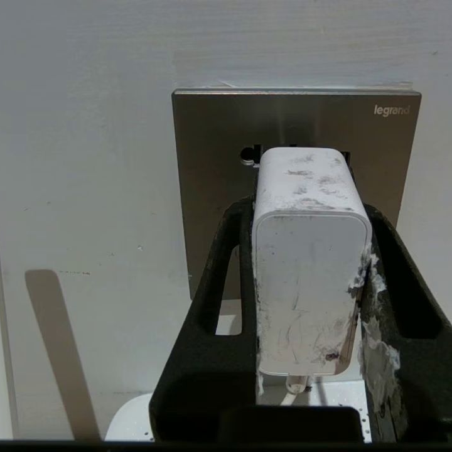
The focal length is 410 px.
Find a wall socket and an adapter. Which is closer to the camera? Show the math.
Wall socket: at (218, 157), depth: about 13.9 cm
Adapter: at (310, 263), depth: about 8.9 cm
Comparison: 8.9 < 13.9
Closer: adapter
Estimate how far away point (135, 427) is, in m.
0.200
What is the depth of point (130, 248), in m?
0.169
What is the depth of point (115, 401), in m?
0.220
